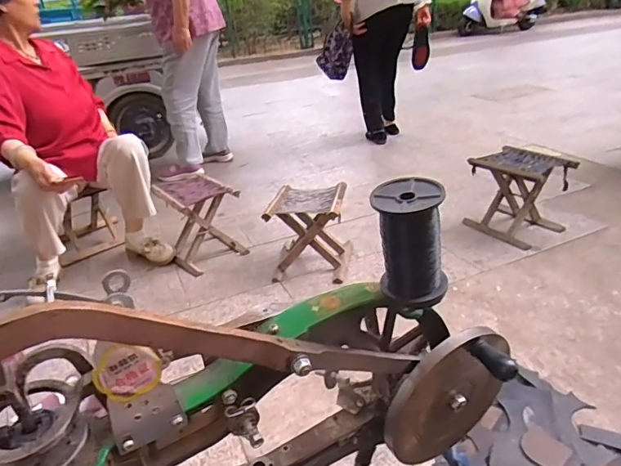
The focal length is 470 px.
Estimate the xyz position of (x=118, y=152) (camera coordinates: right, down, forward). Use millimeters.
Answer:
(-635, -266, 1539)

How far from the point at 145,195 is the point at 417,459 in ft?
4.42

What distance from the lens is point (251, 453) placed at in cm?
97.4

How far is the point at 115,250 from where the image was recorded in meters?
1.84

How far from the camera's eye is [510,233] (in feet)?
5.31

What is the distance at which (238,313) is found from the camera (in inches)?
55.83

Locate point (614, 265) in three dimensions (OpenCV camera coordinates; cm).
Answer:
(93.0, 9.9, 142.7)

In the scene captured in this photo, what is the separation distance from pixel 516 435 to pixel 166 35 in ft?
7.02

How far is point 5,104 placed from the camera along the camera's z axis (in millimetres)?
1450

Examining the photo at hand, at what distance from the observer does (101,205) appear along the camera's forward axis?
187.0 centimetres

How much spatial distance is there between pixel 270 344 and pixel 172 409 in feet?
0.27

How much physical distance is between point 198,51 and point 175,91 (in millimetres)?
222

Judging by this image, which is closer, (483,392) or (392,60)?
(483,392)

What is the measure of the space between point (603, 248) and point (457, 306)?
592 mm

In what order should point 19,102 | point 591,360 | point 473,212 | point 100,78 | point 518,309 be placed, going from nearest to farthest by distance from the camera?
1. point 591,360
2. point 518,309
3. point 19,102
4. point 473,212
5. point 100,78

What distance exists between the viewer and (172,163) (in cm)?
245.6

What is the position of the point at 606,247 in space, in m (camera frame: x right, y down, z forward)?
(0.957, 0.046, 1.506)

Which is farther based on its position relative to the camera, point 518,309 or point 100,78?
point 100,78

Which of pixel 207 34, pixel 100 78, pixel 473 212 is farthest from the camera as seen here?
pixel 100 78

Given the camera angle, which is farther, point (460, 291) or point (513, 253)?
point (513, 253)

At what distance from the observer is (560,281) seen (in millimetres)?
1395

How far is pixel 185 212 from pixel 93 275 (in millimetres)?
441

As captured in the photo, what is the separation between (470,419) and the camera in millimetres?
509
